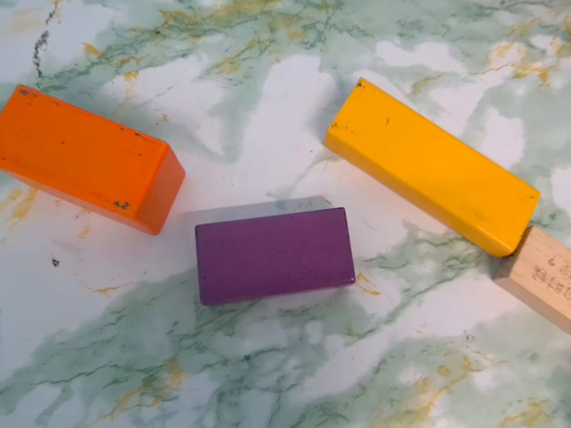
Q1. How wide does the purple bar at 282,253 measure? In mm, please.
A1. Somewhere near 29 mm.

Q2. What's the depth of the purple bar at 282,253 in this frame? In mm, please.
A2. Around 157 mm.

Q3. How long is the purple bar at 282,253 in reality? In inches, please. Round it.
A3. Somewhere around 2 in.

